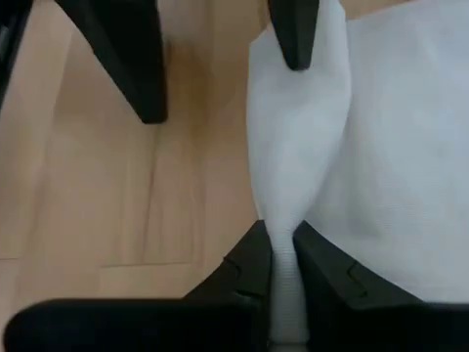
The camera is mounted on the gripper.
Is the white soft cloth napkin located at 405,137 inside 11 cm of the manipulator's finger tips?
yes

